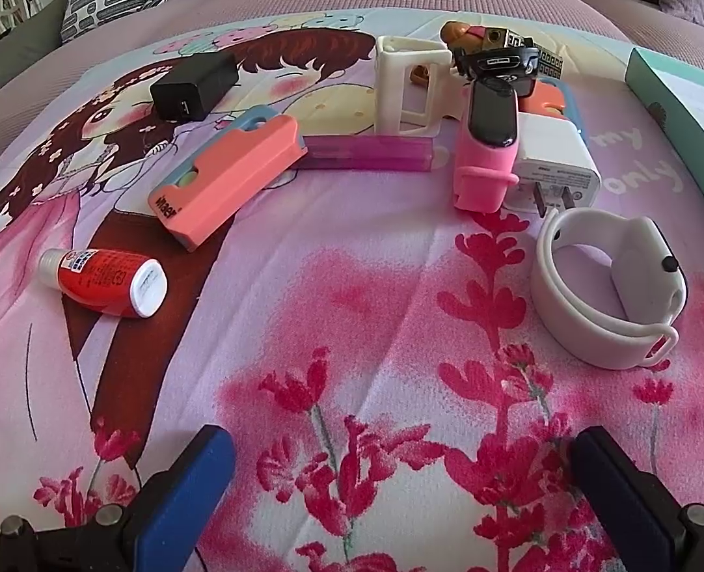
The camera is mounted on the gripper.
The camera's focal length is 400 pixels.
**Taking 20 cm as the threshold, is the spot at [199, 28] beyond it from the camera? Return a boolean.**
true

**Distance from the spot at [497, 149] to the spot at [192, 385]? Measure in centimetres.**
approximately 12.3 cm

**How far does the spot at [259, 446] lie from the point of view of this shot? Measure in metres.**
approximately 0.105 m

